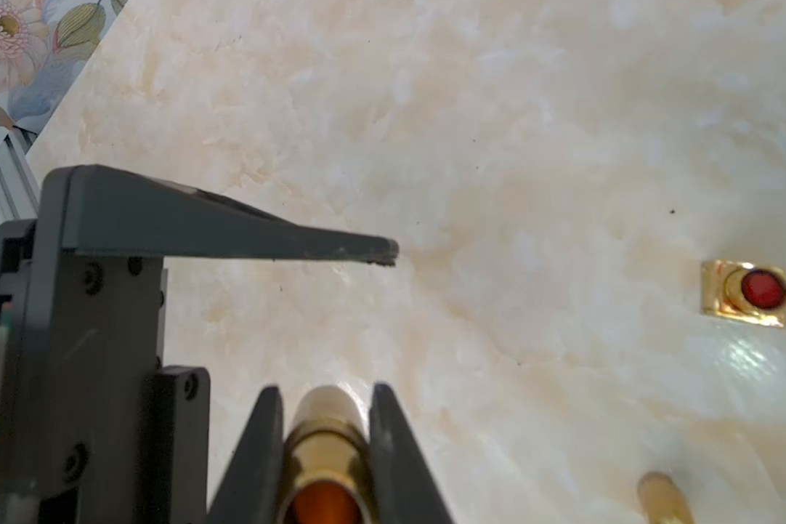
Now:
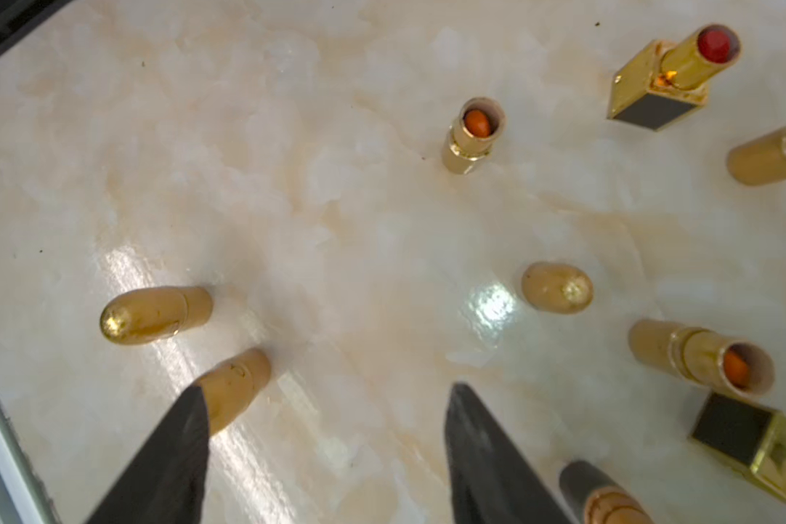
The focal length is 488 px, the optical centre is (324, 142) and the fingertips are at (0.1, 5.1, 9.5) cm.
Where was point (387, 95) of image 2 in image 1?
[477, 303]
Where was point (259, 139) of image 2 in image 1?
[376, 350]
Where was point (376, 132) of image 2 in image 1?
[473, 340]
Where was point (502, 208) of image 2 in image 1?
[603, 413]
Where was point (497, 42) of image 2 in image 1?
[572, 241]
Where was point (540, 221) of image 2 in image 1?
[645, 428]
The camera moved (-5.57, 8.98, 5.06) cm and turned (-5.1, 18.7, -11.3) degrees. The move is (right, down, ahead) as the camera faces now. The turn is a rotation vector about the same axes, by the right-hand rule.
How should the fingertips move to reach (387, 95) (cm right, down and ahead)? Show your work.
In image 1: (477, 303)
Lens distortion: small, but non-square pixels can throw off triangulation
Depth by eye: about 25.1 cm
Right of the camera: about 3.2 cm
Down from the camera: about -2.2 cm
From the fingertips = (right, down, depth) - fingertips = (3.2, -2.2, 25.1) - (0.1, 5.1, 9.5) = (3.1, -7.3, 15.6) cm
Is that point where the fingertips would close? no
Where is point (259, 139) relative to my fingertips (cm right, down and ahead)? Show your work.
In image 1: (376, 350)
Lens distortion: small, but non-square pixels can throw off triangulation
Depth by eye: about 25.5 cm
Right of the camera = (x - centre x) * depth / focal length = (259 - 324) * 25.5 / 488 = -3.4 cm
Down from the camera = (y - centre y) * depth / focal length = (139 - 142) * 25.5 / 488 = -0.2 cm
From the fingertips = (right, down, depth) - fingertips = (-3.4, -0.2, 25.5) - (0.1, 5.1, 9.5) = (-3.5, -5.3, 16.0) cm
Is that point where the fingertips would close? no
